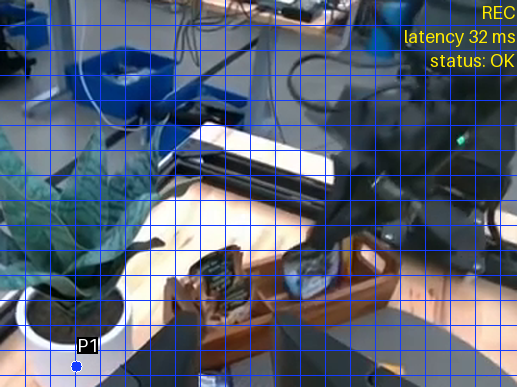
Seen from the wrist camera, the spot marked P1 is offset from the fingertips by 0.11 m left.
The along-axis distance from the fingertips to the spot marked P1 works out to 0.22 m.
